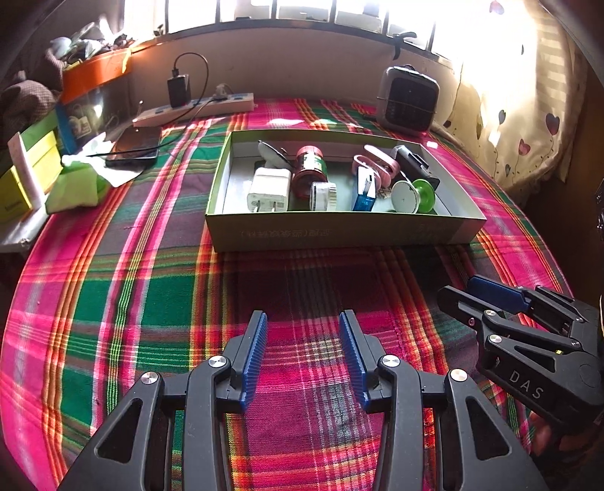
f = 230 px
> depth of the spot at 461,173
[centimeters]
About 30.8 centimeters.
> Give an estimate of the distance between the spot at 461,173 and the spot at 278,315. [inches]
About 14.8 inches.
